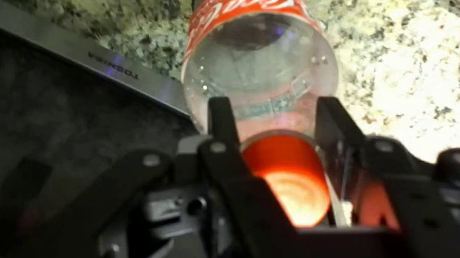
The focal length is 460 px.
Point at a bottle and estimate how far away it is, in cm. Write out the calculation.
Position in the image: (259, 58)
Edges: (182, 80), (334, 91)
Size in the image = √((334 − 182)² + (91 − 80)²) = 152 px
Physical size ≈ 6.7 cm
Distance = focal length × physical size ÷ size in the image = 460 × 6.7 ÷ 152 = 20.3 cm
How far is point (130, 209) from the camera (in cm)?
10.1
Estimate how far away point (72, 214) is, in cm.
9.8
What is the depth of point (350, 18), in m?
0.410
